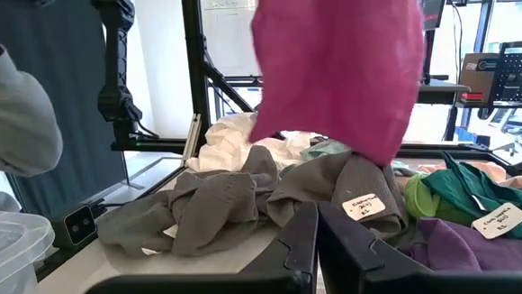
To move the dark green towel near <461, 181> farther from the frame's centre, would a left or right pan of the camera help? Answer in JSON.
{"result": "left"}
Is nudging the white paper-like tag near <507, 216> to the left in the camera frame the way to close the gap between it and the gripper? Answer in JSON.
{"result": "yes"}
Suppose a fan blew on the white paper-like tag near <507, 216> from the side that faces the centre of the picture. Which way would it get pushed, right or left? Answer in JSON.
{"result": "right"}
To move the dark green towel near <461, 181> off the picture by the shortest route, should it be slid right or left? Answer in JSON.
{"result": "right"}
